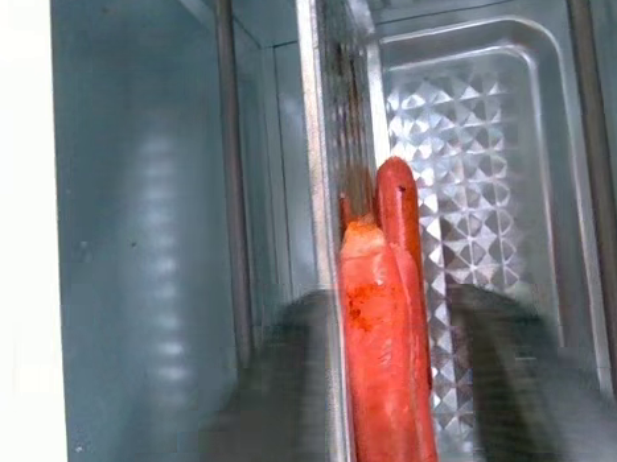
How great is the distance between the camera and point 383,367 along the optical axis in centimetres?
11.8

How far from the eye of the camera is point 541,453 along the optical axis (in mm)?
59

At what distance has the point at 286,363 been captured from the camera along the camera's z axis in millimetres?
74

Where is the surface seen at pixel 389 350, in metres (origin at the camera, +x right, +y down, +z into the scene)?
(0.019, 0.028, 0.118)

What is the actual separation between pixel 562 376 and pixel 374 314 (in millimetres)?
56

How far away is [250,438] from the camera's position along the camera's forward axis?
0.064m

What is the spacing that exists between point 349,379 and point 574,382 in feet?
0.199

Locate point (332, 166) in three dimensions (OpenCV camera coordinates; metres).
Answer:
(0.005, -0.014, 0.114)

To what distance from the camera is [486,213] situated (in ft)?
1.002

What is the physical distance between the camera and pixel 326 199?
4.16 inches

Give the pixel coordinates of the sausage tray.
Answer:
[478, 185]

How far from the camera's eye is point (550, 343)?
0.238ft

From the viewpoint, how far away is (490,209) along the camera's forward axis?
305 mm

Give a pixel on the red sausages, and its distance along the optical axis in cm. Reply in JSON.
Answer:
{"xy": [387, 383], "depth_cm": 11.8}
